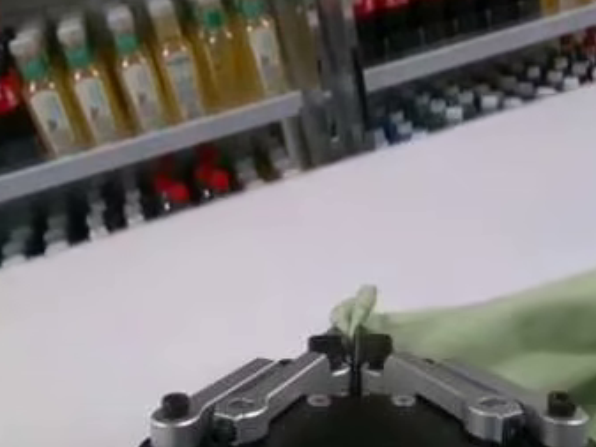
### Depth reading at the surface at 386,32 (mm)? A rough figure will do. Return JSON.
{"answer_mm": 1047}

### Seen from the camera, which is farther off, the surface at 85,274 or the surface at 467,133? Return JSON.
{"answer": "surface at 467,133"}

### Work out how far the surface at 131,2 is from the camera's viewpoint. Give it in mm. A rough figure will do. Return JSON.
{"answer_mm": 1027}

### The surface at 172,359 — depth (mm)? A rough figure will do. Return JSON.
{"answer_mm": 326}

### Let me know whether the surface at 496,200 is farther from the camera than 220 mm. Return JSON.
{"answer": true}

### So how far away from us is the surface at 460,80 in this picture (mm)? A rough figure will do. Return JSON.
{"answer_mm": 1322}

